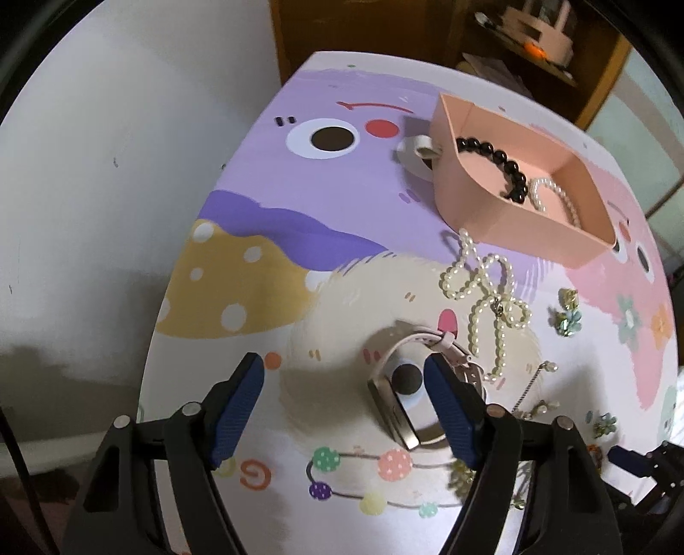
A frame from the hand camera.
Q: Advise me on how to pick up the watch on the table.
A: Grip it gently and avoid scratching the face.
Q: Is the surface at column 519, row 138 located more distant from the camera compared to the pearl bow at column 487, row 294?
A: yes
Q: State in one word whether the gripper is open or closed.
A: Open
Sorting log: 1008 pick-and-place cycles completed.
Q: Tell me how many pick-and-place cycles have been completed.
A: 1008 pick-and-place cycles have been completed.
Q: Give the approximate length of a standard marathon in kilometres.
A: About 42 kilometres
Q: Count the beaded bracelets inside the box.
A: There are two beaded bracelets in the box.
